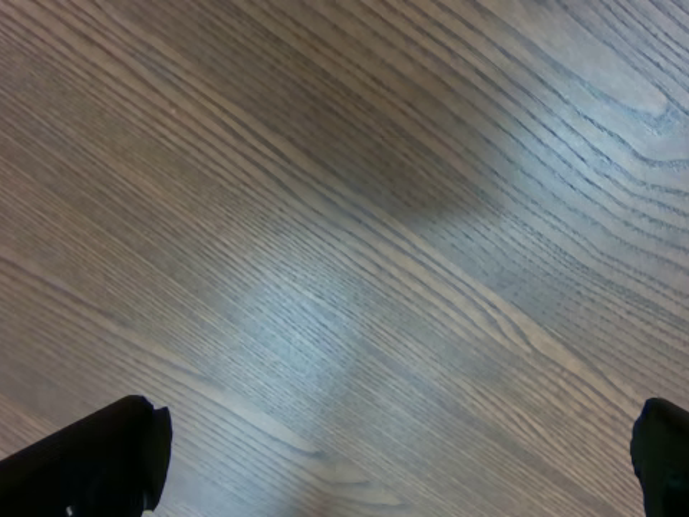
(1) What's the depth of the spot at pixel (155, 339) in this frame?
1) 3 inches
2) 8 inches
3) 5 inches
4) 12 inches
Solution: 4
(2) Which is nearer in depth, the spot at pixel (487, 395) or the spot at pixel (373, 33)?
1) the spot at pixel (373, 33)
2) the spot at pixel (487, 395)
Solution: 1
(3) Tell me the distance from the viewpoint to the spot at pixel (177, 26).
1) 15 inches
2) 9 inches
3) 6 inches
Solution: 2
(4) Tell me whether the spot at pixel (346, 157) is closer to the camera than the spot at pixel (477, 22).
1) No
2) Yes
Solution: 1
